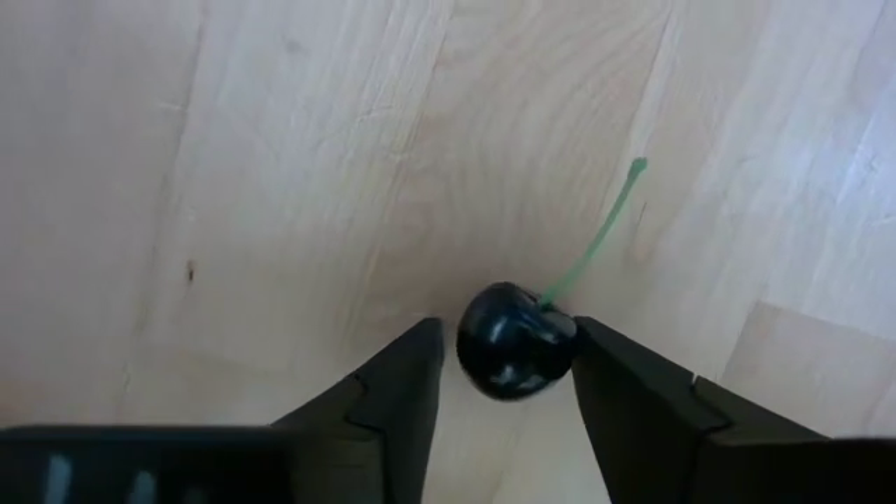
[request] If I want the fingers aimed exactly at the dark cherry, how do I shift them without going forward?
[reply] 0.5 cm to the right, 0.2 cm up.
